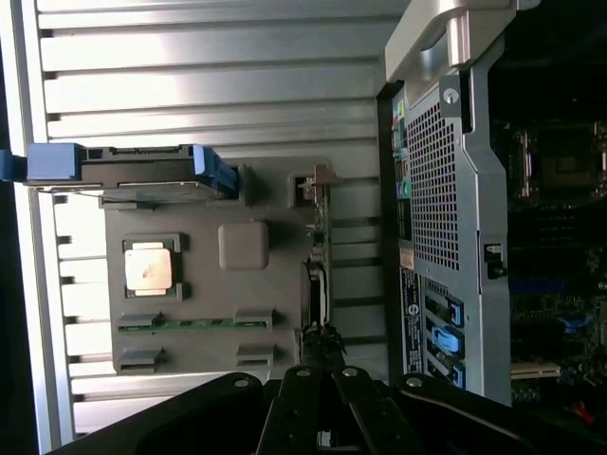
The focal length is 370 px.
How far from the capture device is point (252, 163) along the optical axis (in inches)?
14.20

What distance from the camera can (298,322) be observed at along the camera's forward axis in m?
0.369

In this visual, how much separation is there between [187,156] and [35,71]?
0.270 meters

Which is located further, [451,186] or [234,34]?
[234,34]

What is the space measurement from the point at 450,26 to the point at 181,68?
25.5 cm

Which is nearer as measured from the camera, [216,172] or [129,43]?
[216,172]

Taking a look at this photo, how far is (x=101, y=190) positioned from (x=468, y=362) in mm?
239

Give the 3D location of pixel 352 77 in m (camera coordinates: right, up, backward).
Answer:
(0.048, 0.151, -0.363)

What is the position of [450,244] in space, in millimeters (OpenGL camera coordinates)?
(96, -8, -241)

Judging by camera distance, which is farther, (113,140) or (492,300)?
(113,140)

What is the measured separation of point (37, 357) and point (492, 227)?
1.392 feet

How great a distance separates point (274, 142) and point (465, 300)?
0.752 ft

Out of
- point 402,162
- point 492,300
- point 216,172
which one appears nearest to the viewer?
point 492,300

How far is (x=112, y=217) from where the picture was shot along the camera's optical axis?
0.357 m

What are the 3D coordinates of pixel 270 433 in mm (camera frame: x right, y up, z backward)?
(-7, -42, -77)

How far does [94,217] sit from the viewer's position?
0.365m

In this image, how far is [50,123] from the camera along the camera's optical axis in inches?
14.20

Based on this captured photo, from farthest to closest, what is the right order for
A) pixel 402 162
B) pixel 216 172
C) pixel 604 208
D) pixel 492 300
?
pixel 604 208 > pixel 402 162 > pixel 216 172 > pixel 492 300

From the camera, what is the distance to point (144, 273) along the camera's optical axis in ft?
1.133

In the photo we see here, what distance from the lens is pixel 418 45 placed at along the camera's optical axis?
24.2 cm

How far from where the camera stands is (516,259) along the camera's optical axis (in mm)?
356

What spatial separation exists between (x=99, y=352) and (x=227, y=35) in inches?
13.29

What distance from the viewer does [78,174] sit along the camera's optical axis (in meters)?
0.207
